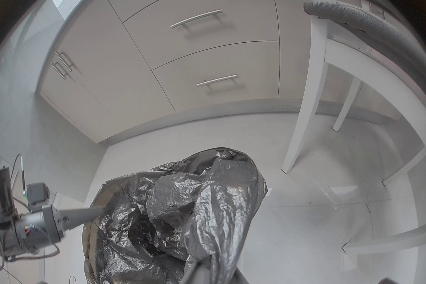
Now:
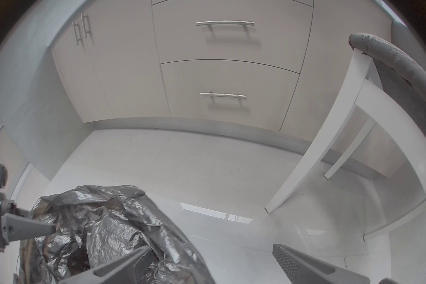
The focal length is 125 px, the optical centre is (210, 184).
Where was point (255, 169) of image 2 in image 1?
[265, 138]
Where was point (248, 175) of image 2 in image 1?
[260, 145]
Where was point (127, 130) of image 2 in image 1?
[139, 138]
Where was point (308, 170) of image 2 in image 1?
[307, 125]
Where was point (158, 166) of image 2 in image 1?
[179, 158]
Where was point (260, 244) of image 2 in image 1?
[285, 201]
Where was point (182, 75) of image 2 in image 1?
[175, 74]
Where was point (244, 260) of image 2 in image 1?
[274, 218]
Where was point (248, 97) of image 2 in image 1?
[239, 75]
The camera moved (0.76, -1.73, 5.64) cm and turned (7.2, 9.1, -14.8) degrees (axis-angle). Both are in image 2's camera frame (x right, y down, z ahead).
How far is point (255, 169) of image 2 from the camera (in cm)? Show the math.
Same point in image 1: (265, 138)
Lens distortion: too large to triangulate
Depth by eye: about 46.4 cm
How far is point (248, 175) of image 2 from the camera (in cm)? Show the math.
Same point in image 1: (260, 145)
Lens distortion: small
With the camera's turn undone = (260, 145) rotated by (-7.2, -9.1, 14.8) degrees = (243, 174)
Parallax in x = 243 - 248 = -5 px, too small to triangulate
Depth by eye: about 44.8 cm
